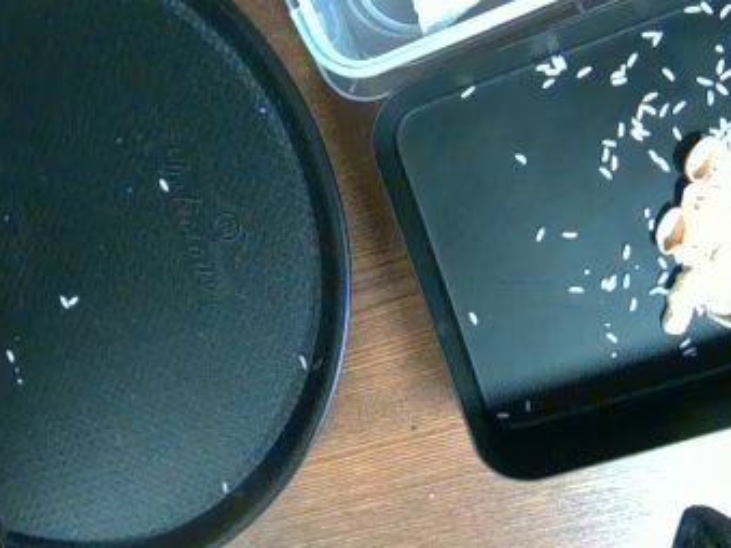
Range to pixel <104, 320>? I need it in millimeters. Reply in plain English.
Pixel <104, 320> sits 364 mm from the camera.
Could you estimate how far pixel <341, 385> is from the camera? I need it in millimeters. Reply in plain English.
The range from the camera to pixel <341, 385> is 366 mm.
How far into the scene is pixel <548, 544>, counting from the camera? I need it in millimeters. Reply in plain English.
In this image, the depth of pixel <548, 544> is roughly 374 mm.
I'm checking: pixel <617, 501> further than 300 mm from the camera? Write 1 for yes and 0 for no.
1
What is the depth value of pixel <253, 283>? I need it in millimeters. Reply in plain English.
Measured from the camera, pixel <253, 283> is 352 mm away.
